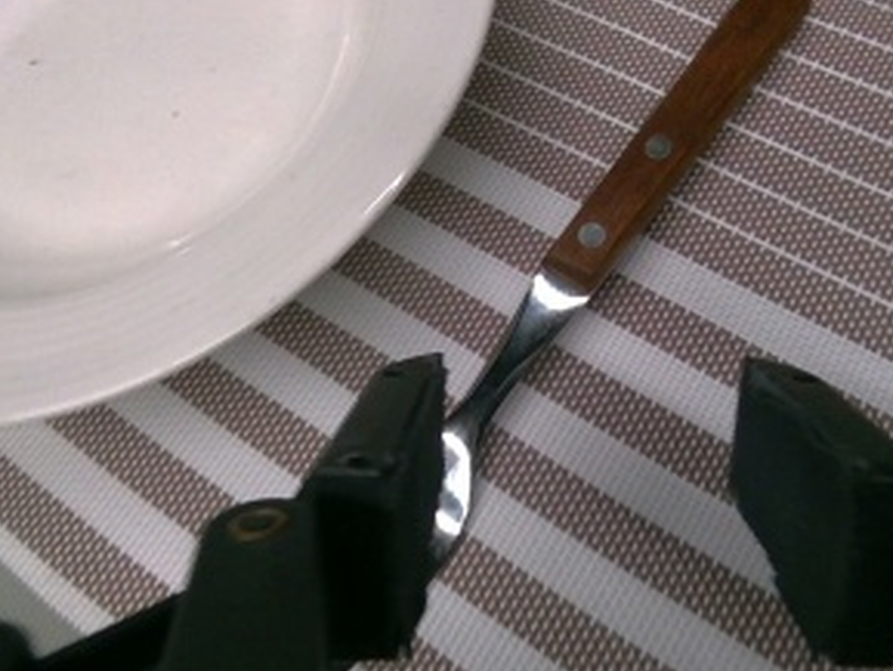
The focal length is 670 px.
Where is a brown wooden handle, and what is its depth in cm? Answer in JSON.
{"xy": [758, 23], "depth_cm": 16.9}
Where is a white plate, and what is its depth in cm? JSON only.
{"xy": [149, 143], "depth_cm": 17.6}
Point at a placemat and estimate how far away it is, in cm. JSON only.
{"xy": [872, 248], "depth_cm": 15.5}
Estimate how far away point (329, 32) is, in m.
0.17
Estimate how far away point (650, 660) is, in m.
0.13
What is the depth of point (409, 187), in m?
0.17
